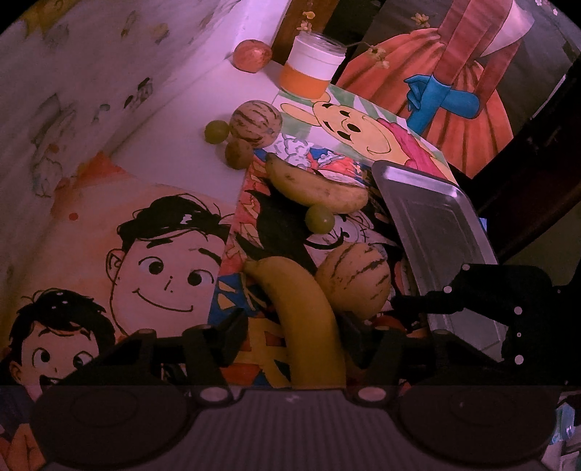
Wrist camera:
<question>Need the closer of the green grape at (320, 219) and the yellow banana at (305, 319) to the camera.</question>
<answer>Pretty sure it's the yellow banana.</answer>
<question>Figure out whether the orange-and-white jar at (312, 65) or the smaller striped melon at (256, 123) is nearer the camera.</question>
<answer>The smaller striped melon is nearer.</answer>
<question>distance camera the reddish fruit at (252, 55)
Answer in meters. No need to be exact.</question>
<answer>Its depth is about 0.34m.</answer>
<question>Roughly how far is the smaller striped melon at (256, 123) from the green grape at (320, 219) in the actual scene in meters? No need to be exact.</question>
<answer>Straight line: 0.11m.</answer>
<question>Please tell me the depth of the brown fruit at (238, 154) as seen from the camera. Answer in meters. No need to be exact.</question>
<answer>Around 0.22m.</answer>
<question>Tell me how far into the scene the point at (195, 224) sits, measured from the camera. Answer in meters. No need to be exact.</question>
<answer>It's roughly 0.19m from the lens.</answer>
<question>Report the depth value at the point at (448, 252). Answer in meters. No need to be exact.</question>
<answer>0.29m from the camera.</answer>
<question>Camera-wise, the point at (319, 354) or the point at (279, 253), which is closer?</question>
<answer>The point at (319, 354), by the look of it.</answer>
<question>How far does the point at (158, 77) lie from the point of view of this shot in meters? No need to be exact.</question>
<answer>Approximately 0.17m.</answer>
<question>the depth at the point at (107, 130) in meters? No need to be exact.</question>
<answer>It's about 0.14m away.</answer>
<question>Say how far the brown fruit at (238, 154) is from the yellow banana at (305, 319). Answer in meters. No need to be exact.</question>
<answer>Estimated: 0.15m.</answer>
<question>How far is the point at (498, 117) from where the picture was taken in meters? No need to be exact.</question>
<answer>Somewhere near 0.57m.</answer>
